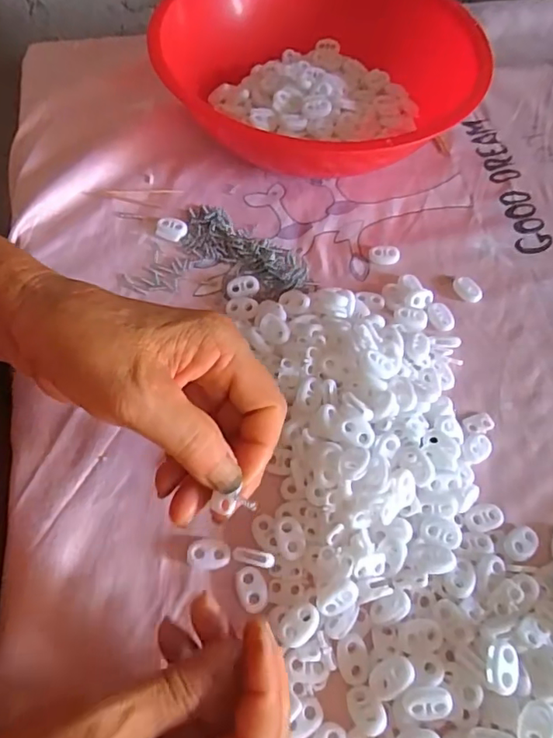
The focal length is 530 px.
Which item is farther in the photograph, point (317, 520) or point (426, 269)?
point (426, 269)

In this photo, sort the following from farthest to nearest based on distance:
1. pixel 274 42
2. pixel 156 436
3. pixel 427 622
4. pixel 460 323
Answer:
pixel 274 42, pixel 460 323, pixel 427 622, pixel 156 436

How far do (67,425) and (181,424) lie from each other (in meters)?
0.129

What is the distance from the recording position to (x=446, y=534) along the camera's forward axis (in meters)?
0.284

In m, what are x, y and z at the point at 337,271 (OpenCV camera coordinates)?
(0.045, -0.072, 0.386)

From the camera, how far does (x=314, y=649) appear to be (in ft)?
0.836

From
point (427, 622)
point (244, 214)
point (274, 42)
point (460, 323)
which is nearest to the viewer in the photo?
point (427, 622)

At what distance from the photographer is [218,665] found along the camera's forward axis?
0.706 feet

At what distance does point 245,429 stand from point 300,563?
87 millimetres

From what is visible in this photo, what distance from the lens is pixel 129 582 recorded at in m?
0.275

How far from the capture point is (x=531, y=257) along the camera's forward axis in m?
0.398

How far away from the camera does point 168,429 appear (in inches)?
8.34

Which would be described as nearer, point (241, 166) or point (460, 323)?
point (460, 323)

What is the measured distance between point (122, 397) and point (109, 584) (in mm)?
124

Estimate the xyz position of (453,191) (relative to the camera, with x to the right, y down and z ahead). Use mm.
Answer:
(145, -145, 428)

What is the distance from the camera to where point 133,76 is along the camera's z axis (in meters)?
0.469

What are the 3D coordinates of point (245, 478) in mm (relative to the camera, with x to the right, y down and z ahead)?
(-14, 49, 237)

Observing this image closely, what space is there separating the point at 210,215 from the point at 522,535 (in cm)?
29.6

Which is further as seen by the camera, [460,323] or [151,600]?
[460,323]

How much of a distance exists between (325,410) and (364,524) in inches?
2.58

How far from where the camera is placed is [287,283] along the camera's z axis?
0.372 meters

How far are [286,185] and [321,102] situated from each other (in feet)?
0.213

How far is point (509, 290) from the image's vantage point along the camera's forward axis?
38.0 centimetres
